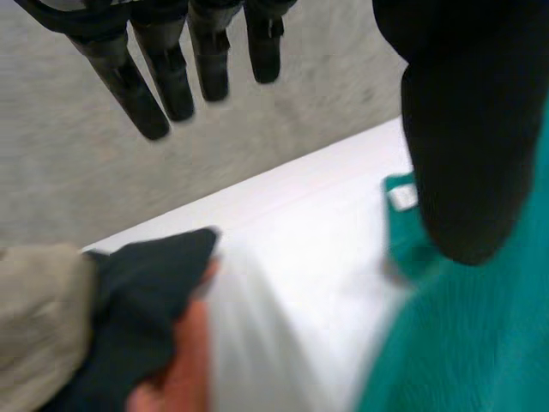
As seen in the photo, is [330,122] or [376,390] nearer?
[376,390]

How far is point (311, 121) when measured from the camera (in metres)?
0.685

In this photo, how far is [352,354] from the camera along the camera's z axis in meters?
0.278

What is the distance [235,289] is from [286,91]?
419 millimetres

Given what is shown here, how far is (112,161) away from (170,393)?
1.474 ft

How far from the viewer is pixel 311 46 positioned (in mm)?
630

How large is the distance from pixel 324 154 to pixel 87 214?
1.515 ft

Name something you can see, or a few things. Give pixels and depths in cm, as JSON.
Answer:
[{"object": "beige cloth", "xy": [39, 326], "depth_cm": 21.6}, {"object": "dark cloth", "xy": [147, 300], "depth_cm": 30.4}, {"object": "white tag", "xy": [401, 197], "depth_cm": 42.4}]

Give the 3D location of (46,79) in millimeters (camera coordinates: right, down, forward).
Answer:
(-357, -202, 521)

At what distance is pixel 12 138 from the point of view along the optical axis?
0.535m

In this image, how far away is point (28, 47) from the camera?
50.0cm

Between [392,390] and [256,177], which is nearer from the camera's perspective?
[392,390]

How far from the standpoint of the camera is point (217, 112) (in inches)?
24.40

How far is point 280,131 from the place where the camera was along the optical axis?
2.204 ft

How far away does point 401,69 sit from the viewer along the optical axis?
70.6cm

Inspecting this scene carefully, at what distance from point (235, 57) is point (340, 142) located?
10.70 inches

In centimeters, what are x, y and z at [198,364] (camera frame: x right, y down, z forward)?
(-6.8, 13.8, 29.6)

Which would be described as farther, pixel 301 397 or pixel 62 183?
pixel 62 183
